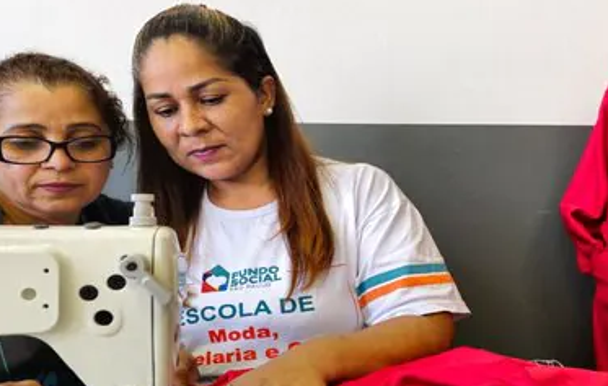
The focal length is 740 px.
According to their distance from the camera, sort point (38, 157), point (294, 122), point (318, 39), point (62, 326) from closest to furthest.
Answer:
point (62, 326), point (38, 157), point (294, 122), point (318, 39)

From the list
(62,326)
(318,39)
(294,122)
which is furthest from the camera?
(318,39)

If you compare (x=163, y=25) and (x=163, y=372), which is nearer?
(x=163, y=372)

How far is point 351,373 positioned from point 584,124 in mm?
967

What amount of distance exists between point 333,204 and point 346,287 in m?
0.15

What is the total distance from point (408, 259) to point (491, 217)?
0.50 meters

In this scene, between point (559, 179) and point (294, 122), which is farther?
point (559, 179)

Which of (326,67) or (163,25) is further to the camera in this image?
(326,67)

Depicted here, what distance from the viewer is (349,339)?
99 cm

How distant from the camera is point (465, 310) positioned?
113 centimetres

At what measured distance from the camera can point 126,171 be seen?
156 centimetres

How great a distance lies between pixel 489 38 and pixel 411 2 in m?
0.19

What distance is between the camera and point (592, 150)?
4.93 feet

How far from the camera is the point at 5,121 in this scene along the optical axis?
1.09m

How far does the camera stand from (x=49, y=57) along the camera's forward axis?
1212 millimetres

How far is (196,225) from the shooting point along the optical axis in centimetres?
128

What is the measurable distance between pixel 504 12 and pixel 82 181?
996mm

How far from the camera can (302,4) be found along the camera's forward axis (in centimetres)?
158

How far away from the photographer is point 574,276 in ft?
5.29

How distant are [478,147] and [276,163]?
54 cm

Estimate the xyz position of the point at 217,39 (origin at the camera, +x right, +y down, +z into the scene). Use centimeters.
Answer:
(-14, -24, 120)

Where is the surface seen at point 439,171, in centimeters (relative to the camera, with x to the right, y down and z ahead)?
(30, -5, 161)

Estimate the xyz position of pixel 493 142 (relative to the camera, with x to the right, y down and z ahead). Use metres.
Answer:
(0.42, -0.11, 1.62)
